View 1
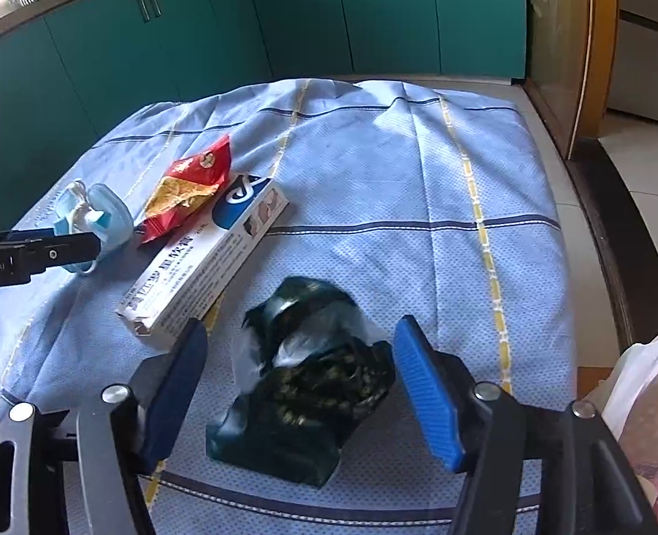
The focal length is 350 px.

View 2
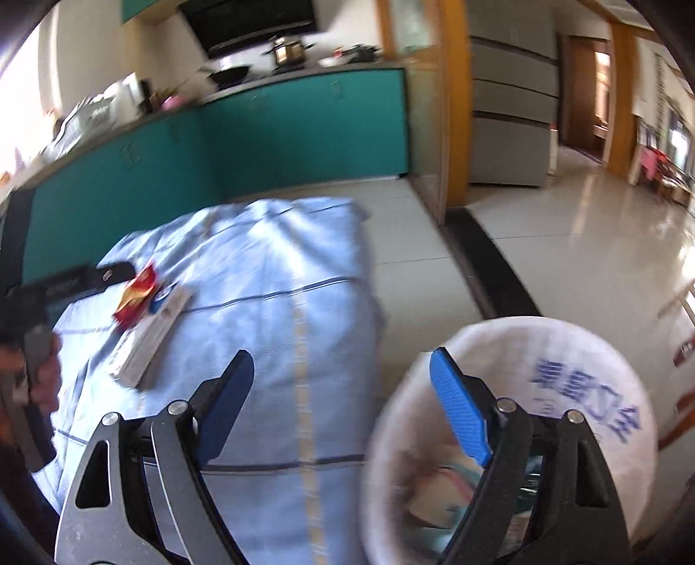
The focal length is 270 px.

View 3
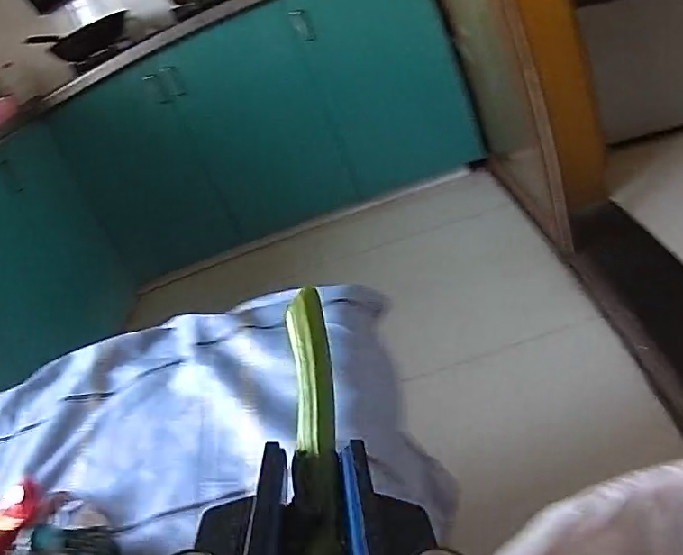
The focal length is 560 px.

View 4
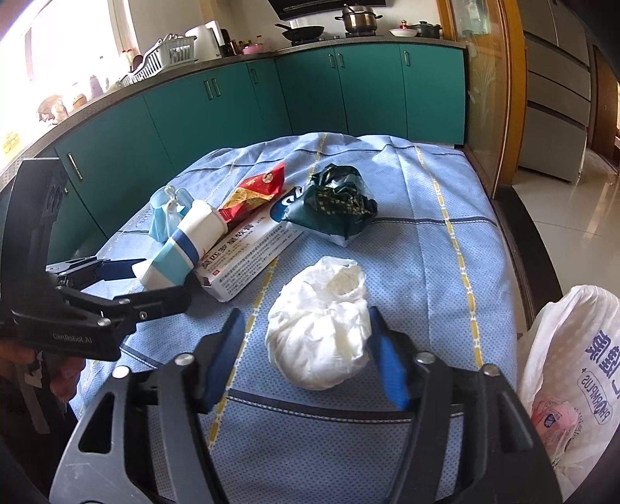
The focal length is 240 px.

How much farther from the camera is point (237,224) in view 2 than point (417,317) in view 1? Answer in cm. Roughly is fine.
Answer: 21
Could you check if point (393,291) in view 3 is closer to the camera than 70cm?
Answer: No
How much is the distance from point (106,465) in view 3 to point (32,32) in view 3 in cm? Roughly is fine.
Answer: 219
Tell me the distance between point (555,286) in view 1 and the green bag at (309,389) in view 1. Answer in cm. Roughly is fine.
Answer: 15
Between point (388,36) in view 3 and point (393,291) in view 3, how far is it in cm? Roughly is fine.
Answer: 78
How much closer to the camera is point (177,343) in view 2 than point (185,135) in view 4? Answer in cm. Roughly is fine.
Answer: 56
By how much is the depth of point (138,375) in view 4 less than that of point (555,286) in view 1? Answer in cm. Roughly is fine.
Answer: 11
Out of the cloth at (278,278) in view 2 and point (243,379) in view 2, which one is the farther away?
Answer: cloth at (278,278) in view 2
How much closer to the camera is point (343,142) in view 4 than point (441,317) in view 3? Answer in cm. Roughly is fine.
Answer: 85
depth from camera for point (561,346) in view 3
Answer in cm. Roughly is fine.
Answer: 101
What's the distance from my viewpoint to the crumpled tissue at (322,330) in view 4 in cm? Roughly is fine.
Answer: 10
